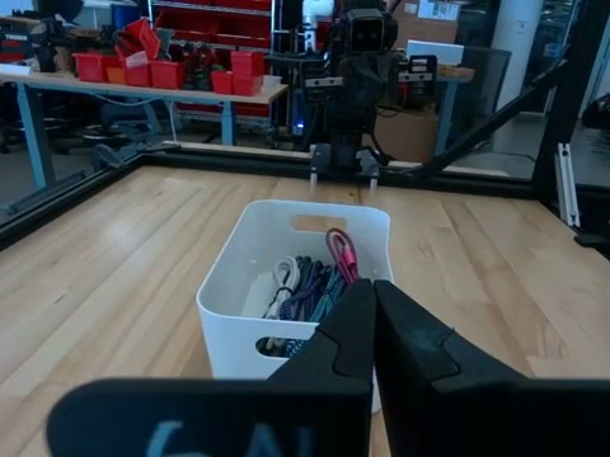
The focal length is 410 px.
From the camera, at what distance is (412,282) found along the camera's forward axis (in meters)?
0.449

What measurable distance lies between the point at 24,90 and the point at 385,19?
260.7cm

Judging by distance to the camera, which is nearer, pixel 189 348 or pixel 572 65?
pixel 189 348

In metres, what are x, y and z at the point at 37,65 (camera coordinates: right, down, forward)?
(-1.417, -0.869, 2.306)

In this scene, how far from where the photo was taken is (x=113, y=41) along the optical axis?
217.7 cm

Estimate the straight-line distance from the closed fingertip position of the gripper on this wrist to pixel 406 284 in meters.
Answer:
0.349

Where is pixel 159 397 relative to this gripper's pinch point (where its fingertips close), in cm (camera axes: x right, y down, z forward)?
(-3.2, -0.6, -7.3)

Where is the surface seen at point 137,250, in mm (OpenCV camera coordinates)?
(-185, 25, 475)

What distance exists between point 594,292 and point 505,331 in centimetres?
15.9

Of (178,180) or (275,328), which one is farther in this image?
(178,180)

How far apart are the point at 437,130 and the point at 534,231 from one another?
173.0cm

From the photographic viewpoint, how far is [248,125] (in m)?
3.679

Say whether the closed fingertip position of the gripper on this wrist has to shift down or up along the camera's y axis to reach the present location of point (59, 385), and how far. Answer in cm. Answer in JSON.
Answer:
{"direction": "down", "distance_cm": 9.0}

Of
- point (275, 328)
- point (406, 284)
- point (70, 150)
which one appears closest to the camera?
point (275, 328)

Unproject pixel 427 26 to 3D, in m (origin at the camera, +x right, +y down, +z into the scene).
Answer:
(0.682, -1.126, 2.232)

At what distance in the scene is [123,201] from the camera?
1.966 feet

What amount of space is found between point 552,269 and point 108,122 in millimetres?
3350

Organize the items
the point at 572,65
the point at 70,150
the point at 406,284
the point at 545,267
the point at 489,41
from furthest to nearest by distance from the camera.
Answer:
1. the point at 489,41
2. the point at 70,150
3. the point at 572,65
4. the point at 545,267
5. the point at 406,284

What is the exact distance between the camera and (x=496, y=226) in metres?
0.595

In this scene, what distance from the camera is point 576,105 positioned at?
2.084 ft

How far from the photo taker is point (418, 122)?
2.239m

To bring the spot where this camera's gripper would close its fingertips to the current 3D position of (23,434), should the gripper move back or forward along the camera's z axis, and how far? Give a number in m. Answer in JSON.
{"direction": "forward", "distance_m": 0.158}

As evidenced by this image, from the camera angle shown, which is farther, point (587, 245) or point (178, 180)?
point (178, 180)

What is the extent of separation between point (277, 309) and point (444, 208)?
0.401 metres

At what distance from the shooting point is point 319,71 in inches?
21.82

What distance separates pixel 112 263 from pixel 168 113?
2824 millimetres

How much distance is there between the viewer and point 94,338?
0.345m
